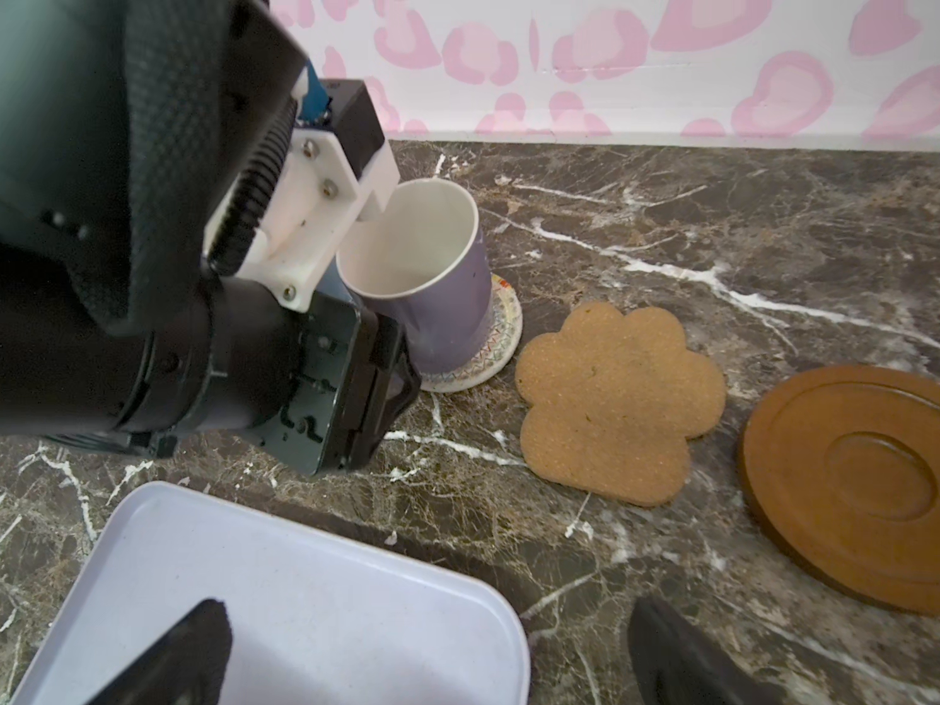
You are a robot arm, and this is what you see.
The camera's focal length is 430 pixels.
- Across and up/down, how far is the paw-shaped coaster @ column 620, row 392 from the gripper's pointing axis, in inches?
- 4.7 inches to the right; 1.4 inches down
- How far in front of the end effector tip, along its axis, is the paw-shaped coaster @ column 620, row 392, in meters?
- 0.161 meters
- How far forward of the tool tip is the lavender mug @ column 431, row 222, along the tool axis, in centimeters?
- 23.0 centimeters
